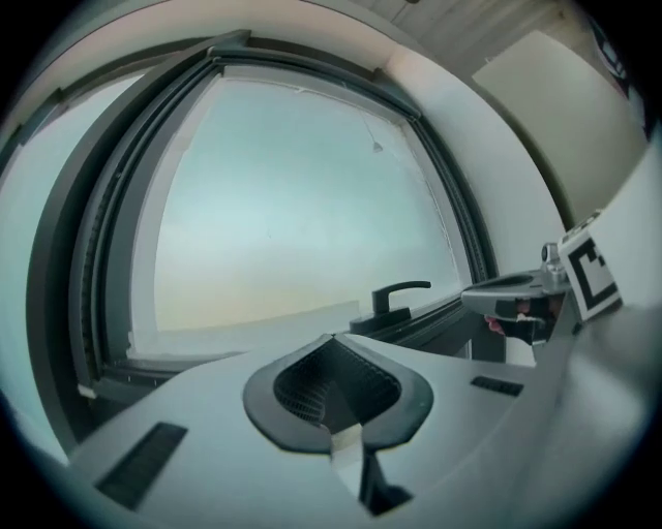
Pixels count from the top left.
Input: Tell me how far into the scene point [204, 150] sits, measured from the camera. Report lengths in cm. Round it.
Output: 21 centimeters
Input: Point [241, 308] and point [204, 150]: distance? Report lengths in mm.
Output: 299 millimeters
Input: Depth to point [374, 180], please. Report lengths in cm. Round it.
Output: 36 centimeters
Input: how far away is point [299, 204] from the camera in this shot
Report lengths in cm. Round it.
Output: 26 centimeters
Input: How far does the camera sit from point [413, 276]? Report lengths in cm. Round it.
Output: 33 centimeters
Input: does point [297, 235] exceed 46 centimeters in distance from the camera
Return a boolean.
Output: false
